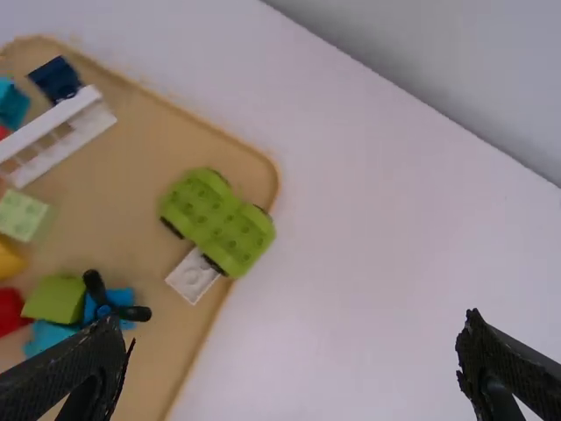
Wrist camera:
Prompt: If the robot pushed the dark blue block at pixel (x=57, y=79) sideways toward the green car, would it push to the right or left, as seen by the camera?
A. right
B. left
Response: A

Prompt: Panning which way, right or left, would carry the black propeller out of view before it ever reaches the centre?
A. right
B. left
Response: A

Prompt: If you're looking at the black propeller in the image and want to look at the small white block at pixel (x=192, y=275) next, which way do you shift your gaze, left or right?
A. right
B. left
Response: A

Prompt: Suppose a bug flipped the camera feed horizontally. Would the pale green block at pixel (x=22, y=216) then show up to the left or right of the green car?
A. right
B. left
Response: A

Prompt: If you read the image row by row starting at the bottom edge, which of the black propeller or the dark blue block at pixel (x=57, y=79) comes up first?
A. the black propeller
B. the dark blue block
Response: A

